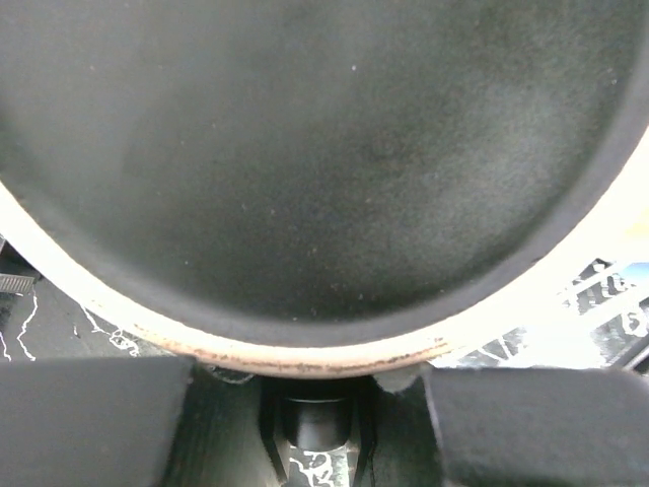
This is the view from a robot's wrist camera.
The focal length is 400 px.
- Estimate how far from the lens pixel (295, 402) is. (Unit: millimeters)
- The camera is 81 mm from pixel (295, 402).
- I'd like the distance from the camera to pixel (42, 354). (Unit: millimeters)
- Somewhere near 283 mm.
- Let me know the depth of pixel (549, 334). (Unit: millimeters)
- Roughly 389 mm from the viewpoint.
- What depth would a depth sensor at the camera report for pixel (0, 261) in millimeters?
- Roughly 253 mm from the viewpoint.
